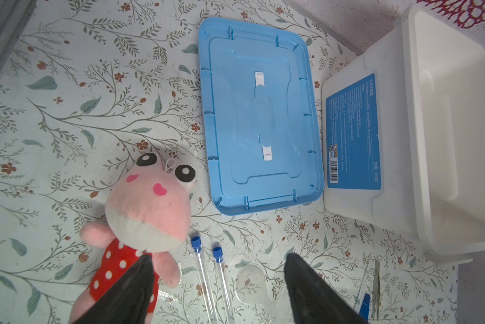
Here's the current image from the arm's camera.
Question: Is the pink plush closer to the left or right edge of the photo? Format: JSON
Answer: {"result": "left"}

Question: Sorting the pink plush and the blue lid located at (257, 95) by pixel row counted from the top, largest first, which ends up first in the list: the pink plush or the blue lid? Format: JSON
Answer: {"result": "the pink plush"}

Question: If this photo were rotated 180 degrees, would the white bin located at (417, 97) end up right of centre? Format: JSON
Answer: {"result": "no"}

Question: Viewing this image upside down (turned, not mirrored), which side of the blue lid is the pink plush on, left or right? Format: JSON
Answer: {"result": "right"}

Question: Suppose a fan blew on the white bin located at (417, 97) from the side that faces the centre of the picture. Which way would it get pushed, left or right? Format: JSON
Answer: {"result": "right"}

